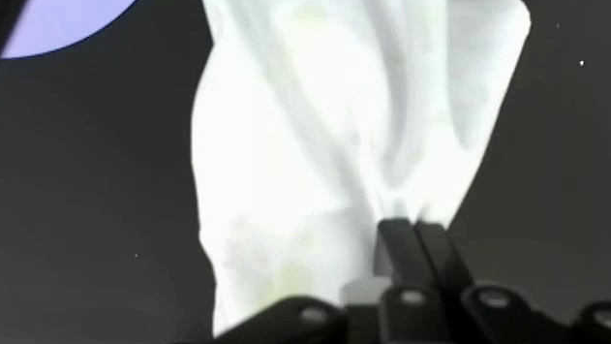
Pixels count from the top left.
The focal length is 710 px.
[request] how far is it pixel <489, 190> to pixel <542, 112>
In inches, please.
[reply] Around 2.5 inches.
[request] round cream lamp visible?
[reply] No.
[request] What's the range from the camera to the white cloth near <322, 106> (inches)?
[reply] Around 7.1 inches.
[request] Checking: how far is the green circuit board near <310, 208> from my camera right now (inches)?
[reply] Not visible.
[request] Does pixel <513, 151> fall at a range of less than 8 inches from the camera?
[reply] No.
